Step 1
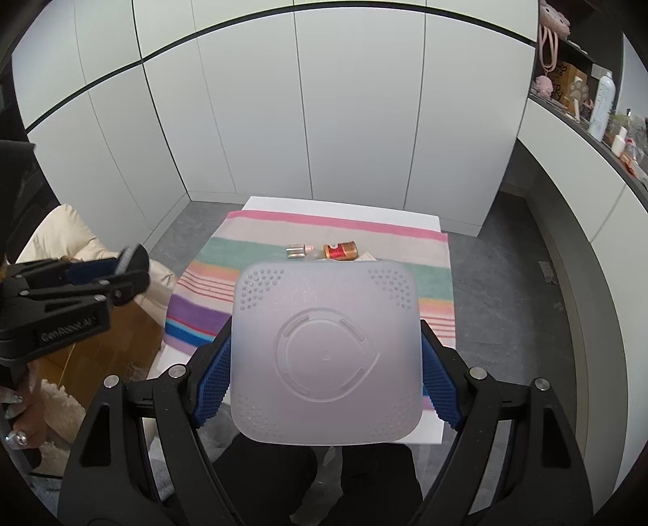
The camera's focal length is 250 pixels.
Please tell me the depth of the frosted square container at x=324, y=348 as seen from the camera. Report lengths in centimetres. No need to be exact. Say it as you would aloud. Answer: Nine centimetres
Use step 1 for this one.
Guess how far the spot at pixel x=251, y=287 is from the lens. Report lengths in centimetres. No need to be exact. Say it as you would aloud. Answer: Ten centimetres
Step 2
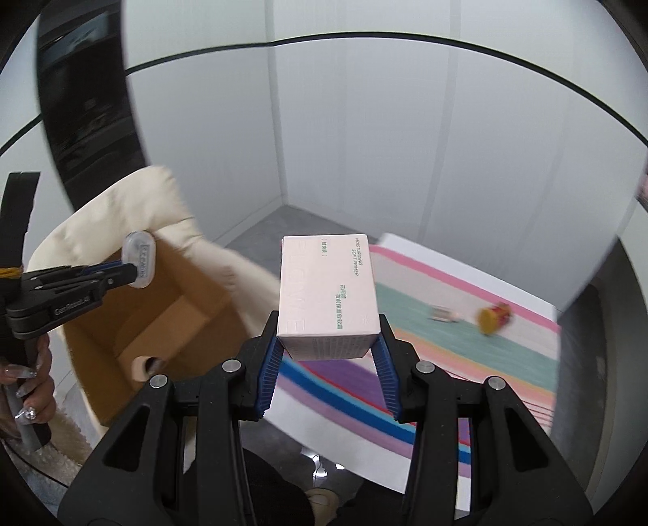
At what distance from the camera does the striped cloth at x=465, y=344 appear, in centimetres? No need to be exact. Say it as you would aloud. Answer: Forty-two centimetres
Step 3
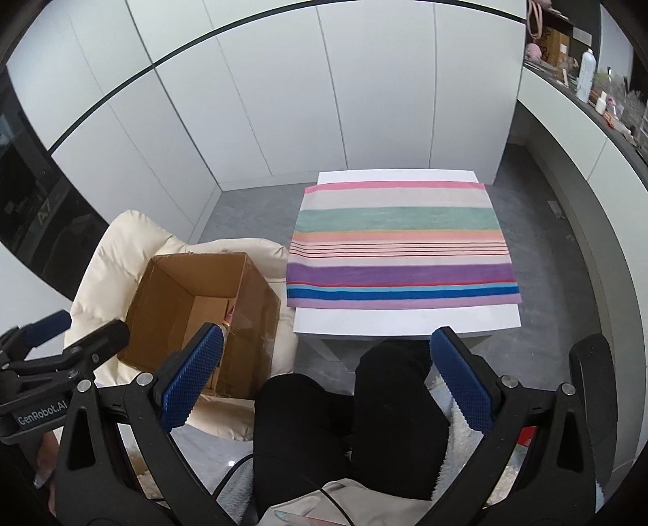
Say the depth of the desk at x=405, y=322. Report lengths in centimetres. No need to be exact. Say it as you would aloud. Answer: Fifty-one centimetres
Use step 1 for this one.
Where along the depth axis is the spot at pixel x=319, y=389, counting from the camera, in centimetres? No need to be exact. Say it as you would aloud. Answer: Eight centimetres
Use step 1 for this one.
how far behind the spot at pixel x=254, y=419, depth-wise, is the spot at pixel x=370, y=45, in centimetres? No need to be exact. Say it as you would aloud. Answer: Fifty-five centimetres
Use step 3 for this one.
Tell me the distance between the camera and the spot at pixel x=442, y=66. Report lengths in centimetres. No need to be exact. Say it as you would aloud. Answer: Seventy-five centimetres
